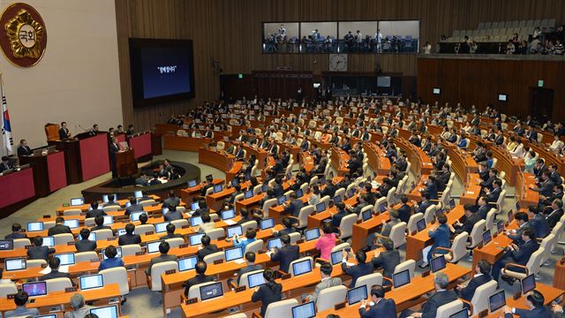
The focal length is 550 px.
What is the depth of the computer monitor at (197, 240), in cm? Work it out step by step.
Opposite edges: (188, 235), (204, 235)
Actual span ≈ 32.9 cm
Span in the image = 204 - 188 = 16 px
Distance = focal length · actual span / span in the image = 550 · 32.9 / 16 = 1130.9 cm
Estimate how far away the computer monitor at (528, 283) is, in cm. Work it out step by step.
Opposite edges: (533, 274), (523, 293)
Actual span ≈ 35.0 cm
Span in the image = √((533 - 523)² + (293 - 274)²) = 21 px
Distance = focal length · actual span / span in the image = 550 · 35.0 / 21 = 916.7 cm
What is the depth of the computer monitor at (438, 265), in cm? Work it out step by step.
Opposite edges: (430, 266), (446, 260)
Actual span ≈ 29.9 cm
Span in the image = √((446 - 430)² + (266 - 260)²) = 17 px
Distance = focal length · actual span / span in the image = 550 · 29.9 / 17 = 967.4 cm
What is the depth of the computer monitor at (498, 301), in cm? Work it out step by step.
Opposite edges: (504, 290), (490, 312)
Actual span ≈ 37.6 cm
Span in the image = √((504 - 490)² + (312 - 290)²) = 26 px
Distance = focal length · actual span / span in the image = 550 · 37.6 / 26 = 795.4 cm
